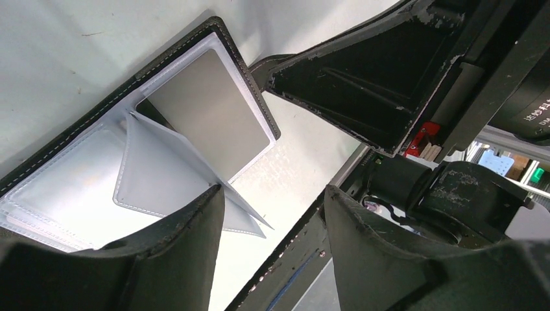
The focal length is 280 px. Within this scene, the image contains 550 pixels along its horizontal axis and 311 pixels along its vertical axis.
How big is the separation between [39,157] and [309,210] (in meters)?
0.248

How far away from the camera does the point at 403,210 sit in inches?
12.86

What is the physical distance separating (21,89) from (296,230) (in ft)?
0.870

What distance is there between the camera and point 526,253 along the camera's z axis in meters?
0.033

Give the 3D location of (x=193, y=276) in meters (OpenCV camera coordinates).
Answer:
(-0.028, 0.040, 0.093)

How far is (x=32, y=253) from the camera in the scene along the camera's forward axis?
0.036 metres

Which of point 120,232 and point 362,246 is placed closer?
point 362,246

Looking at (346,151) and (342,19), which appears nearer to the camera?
(342,19)

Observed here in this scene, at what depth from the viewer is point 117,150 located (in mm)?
146

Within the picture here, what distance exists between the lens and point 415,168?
0.328 m

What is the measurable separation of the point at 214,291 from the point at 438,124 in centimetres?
23.9

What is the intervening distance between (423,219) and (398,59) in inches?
8.88

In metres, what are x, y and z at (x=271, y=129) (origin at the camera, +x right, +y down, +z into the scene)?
(-0.004, -0.021, 0.218)

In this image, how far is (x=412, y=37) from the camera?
0.389 feet

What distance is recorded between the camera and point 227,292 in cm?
27.8

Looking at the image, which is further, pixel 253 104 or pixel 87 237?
pixel 253 104

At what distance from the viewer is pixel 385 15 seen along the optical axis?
0.410 ft
